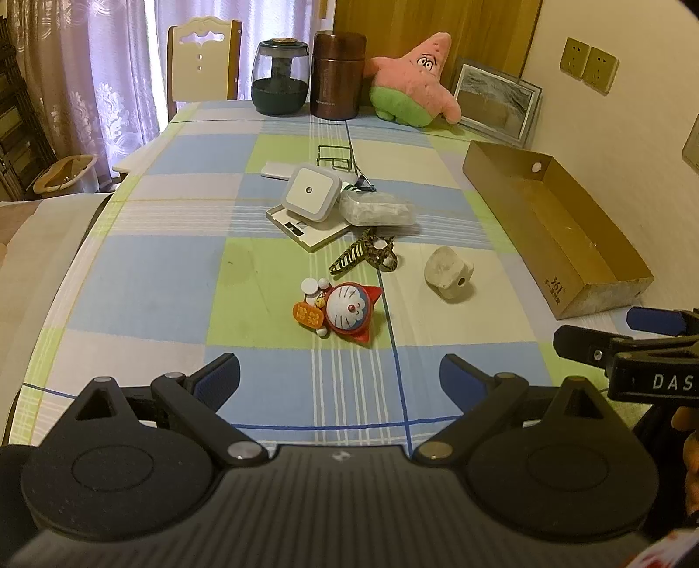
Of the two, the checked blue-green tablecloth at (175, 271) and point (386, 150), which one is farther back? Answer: point (386, 150)
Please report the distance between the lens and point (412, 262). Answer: 37.9 cm
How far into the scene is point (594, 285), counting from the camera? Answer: 29.0 cm
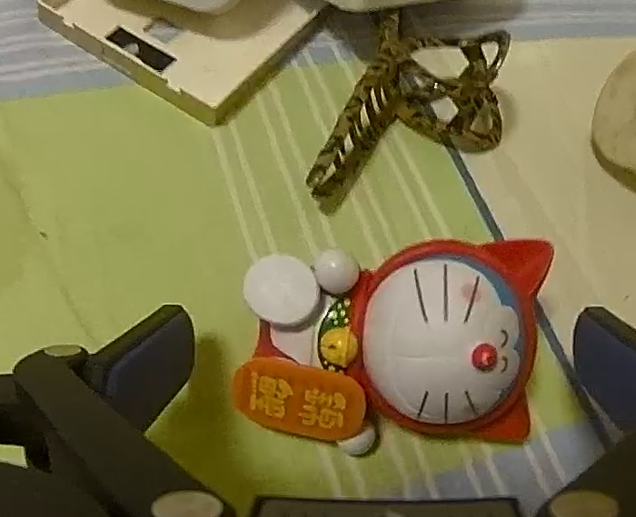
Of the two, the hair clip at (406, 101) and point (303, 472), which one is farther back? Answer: the hair clip at (406, 101)
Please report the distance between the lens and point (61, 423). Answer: 8.1 cm
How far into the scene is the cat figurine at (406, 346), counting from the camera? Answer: 14.5 cm
